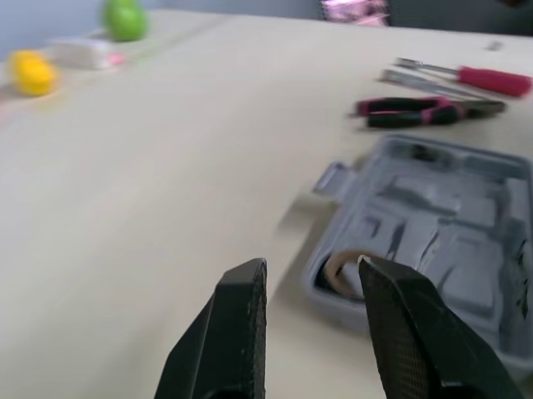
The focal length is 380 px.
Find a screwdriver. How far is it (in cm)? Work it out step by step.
Position in the image: (488, 79)
Edge pixels: (396, 63), (531, 88)
Apparent size = √((531 − 396)² + (88 − 63)²) = 137 px
Physical size ≈ 16.5 cm
Distance = focal length × physical size / apparent size = 380 × 16.5 / 137 = 45.8 cm
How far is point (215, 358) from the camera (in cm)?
6.1
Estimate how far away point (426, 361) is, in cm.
6.1
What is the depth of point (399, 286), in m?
0.075
